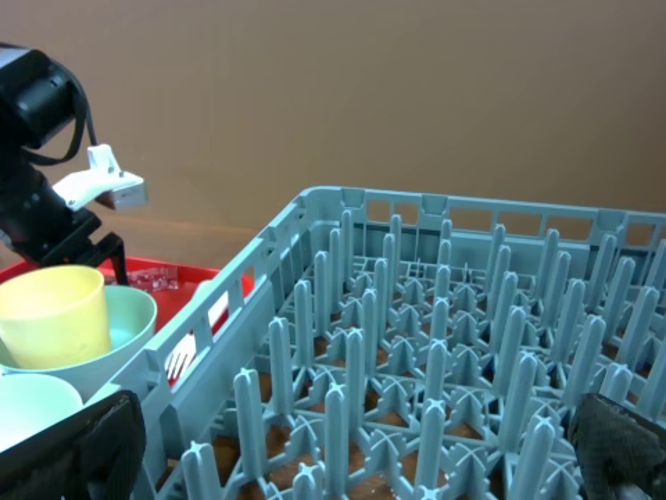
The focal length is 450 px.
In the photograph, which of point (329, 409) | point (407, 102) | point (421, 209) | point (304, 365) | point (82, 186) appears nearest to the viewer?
point (329, 409)

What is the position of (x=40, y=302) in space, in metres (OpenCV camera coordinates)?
(-0.232, 0.041, 0.370)

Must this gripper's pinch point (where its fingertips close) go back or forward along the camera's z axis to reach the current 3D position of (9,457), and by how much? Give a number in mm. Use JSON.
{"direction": "back", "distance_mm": 28}

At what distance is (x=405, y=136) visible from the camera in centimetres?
57.7

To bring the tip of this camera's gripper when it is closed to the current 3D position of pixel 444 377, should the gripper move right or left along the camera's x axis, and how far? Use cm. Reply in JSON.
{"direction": "right", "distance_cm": 8.5}

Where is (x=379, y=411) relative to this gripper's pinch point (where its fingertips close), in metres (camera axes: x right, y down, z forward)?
(0.030, 0.087, 0.243)

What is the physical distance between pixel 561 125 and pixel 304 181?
337 mm

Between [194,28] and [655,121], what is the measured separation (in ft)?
1.89

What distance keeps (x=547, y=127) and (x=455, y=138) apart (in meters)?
0.11

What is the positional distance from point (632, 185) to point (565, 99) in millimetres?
139

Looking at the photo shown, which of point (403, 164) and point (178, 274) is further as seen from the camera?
point (403, 164)

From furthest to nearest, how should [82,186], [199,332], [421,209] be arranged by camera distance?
[421,209]
[82,186]
[199,332]

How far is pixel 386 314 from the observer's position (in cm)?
44.0

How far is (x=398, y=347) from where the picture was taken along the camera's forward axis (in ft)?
1.25

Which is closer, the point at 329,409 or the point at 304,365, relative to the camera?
the point at 329,409

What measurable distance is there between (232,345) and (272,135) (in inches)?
13.98

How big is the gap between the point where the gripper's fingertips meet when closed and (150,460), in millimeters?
219

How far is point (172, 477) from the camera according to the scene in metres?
0.28

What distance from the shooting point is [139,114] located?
2.139 feet

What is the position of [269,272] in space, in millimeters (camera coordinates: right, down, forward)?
(-57, 21, 413)

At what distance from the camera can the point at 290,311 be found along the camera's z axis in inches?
17.12

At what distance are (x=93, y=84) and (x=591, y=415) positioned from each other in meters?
0.73

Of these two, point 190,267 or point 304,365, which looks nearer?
point 304,365

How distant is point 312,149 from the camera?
2.009 feet

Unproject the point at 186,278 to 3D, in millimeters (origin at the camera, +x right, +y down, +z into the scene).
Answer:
(-167, 33, 525)

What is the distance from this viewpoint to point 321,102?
0.58 m

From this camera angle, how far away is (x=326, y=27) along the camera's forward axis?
548mm
